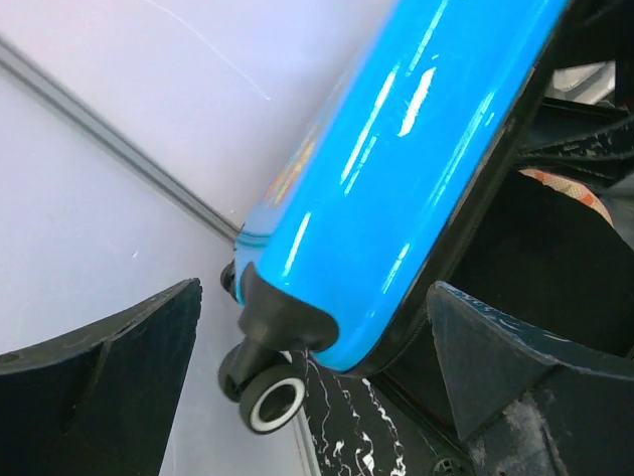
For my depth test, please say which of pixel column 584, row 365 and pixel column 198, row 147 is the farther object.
pixel column 198, row 147
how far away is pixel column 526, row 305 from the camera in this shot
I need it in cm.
about 37.3 centimetres
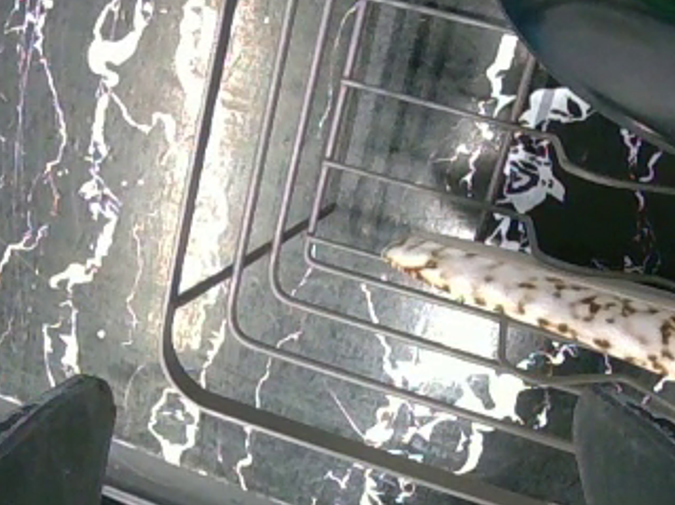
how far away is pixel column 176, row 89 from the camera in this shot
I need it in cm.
about 34.6 centimetres
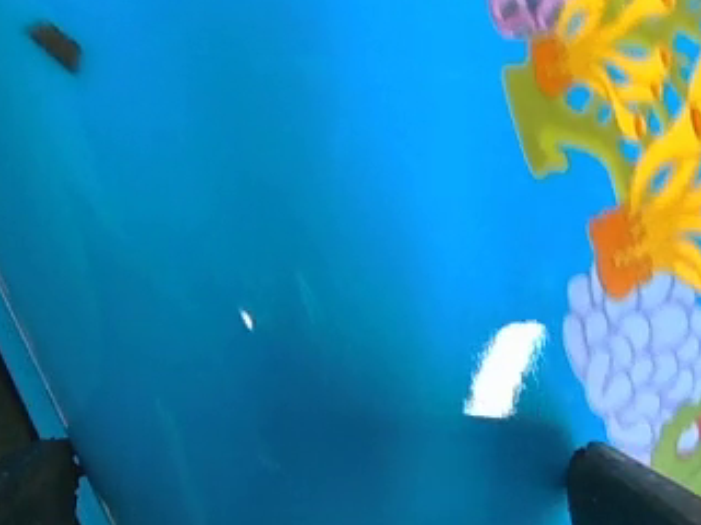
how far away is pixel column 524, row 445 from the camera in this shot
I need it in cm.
about 14.9 centimetres
